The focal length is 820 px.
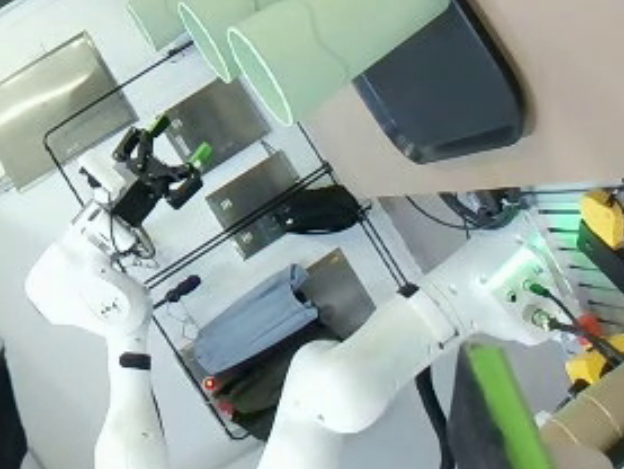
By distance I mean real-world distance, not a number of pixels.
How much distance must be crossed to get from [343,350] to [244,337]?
3213 millimetres

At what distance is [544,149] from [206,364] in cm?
375.9

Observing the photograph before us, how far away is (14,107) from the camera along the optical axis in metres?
4.354

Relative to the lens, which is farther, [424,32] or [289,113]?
[424,32]

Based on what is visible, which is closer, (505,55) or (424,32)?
(505,55)

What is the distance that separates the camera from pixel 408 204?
417.9 centimetres

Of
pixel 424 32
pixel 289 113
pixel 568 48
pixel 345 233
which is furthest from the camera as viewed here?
pixel 345 233

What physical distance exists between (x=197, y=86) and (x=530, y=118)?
403.1 centimetres

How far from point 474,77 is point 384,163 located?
1.330 ft

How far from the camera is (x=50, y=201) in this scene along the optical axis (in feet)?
14.270

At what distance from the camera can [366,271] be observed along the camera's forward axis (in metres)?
4.514

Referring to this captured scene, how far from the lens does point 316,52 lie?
0.562 m

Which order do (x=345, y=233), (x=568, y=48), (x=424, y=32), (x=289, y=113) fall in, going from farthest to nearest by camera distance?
(x=345, y=233)
(x=424, y=32)
(x=289, y=113)
(x=568, y=48)

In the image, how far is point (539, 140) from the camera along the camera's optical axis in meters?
0.624

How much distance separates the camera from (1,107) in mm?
4341

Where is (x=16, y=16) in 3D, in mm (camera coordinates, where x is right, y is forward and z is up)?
(-1705, 4400, 1247)

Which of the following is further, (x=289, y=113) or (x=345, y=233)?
(x=345, y=233)

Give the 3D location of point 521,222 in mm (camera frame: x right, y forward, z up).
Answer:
(287, 1096, 13)

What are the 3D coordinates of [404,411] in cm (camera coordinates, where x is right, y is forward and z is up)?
(53.1, 455.3, -100.3)

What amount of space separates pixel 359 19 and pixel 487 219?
622 millimetres

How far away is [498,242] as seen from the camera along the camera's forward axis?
1142 millimetres

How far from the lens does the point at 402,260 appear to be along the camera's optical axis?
4.525 meters

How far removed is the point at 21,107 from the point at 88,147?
462 mm
